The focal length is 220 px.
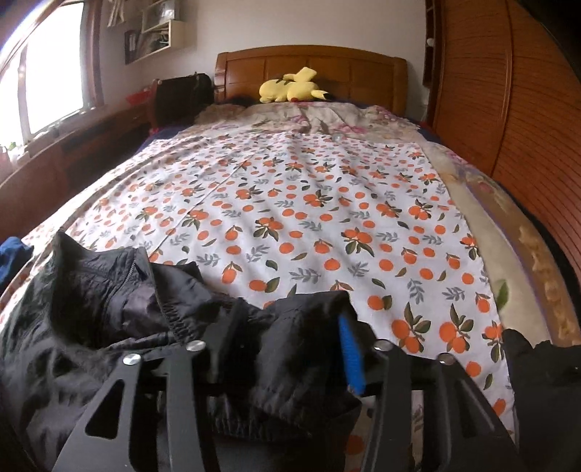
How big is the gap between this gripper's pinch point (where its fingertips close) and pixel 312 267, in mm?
156

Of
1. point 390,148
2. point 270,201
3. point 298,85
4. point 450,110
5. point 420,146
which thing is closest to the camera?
point 270,201

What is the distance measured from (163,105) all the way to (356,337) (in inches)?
55.93

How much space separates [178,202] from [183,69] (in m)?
1.930

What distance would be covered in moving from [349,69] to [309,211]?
5.008 feet

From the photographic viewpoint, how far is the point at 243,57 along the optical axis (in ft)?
4.112

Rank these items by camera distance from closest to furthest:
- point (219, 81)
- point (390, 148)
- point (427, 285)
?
point (427, 285) < point (390, 148) < point (219, 81)

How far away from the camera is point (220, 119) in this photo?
1.159 metres

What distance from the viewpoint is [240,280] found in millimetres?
266

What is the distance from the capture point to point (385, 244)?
314mm

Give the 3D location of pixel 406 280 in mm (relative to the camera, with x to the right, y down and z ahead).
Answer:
(150, 43, 262)

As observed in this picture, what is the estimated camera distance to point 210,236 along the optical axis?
1.092ft

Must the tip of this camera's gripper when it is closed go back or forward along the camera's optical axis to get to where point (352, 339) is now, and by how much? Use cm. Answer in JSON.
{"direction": "back", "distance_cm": 4.9}

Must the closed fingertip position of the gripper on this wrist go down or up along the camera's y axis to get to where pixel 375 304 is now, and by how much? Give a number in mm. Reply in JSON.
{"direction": "down", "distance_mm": 29}

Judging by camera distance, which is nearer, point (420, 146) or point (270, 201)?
point (270, 201)

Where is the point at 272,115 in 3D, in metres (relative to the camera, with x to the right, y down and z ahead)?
(-0.111, -0.762, 1.137)

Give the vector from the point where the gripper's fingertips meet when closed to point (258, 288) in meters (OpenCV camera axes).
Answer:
(-0.039, 0.012, 0.128)

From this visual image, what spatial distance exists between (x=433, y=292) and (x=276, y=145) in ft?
2.079

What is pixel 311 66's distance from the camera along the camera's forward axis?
4.048 ft

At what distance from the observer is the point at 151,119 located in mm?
926

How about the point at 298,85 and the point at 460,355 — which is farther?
the point at 298,85

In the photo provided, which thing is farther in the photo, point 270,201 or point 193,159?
point 193,159

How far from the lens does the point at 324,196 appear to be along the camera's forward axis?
1.371 ft

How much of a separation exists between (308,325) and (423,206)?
0.389 m

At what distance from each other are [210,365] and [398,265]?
0.912 feet

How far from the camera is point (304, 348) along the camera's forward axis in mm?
89

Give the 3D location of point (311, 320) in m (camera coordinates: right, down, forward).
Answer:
(0.009, 0.034, 0.098)
